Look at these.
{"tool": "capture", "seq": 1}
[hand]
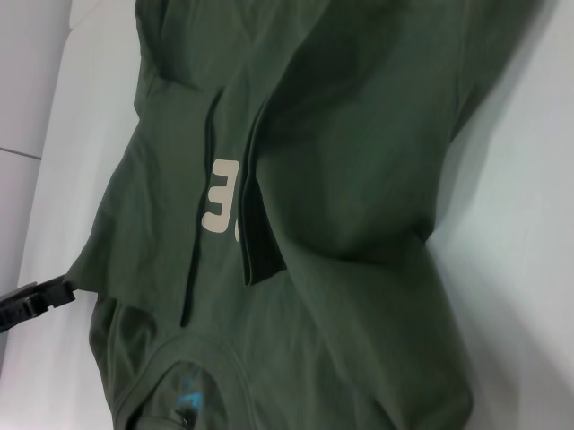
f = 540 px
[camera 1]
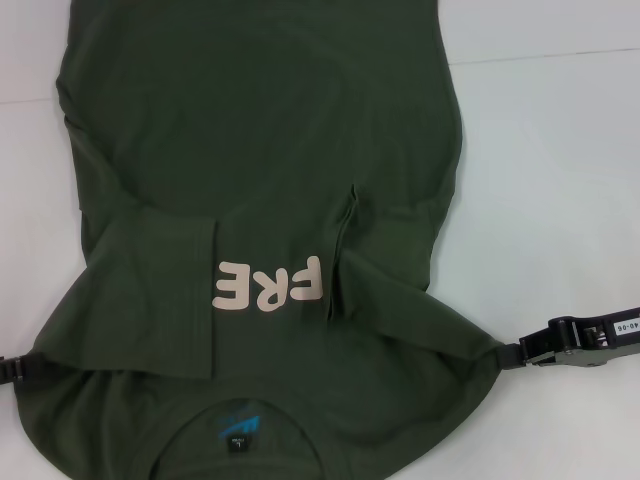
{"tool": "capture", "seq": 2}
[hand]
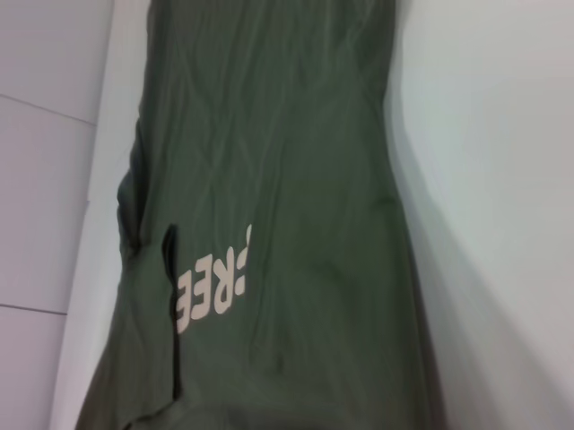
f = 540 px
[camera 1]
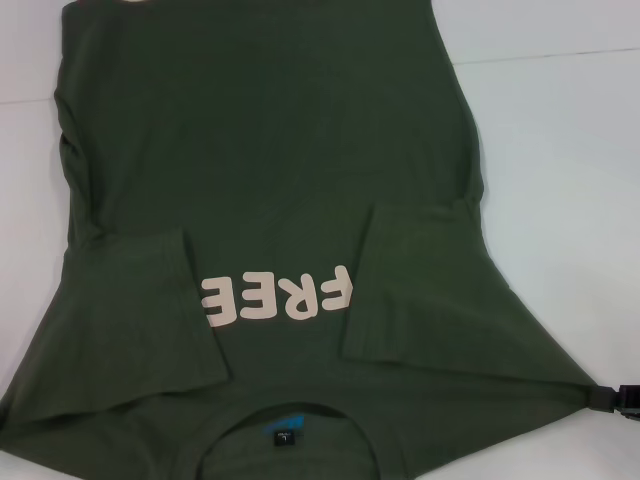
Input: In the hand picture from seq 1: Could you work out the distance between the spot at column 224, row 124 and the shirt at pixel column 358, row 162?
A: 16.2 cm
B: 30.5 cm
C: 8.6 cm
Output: A
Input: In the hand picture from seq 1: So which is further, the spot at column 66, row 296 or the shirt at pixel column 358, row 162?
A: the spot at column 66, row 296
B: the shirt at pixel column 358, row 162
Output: A
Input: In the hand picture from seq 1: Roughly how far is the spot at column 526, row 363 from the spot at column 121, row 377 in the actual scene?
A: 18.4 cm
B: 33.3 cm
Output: B
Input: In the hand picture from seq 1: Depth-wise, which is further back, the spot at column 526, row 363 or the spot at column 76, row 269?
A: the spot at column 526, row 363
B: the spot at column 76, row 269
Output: B
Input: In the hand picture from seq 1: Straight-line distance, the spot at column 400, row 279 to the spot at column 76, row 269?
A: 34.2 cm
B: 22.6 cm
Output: A
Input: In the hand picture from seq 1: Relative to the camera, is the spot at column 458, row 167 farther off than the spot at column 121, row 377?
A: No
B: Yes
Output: A
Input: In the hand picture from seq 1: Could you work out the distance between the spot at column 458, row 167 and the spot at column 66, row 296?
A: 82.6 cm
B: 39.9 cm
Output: B
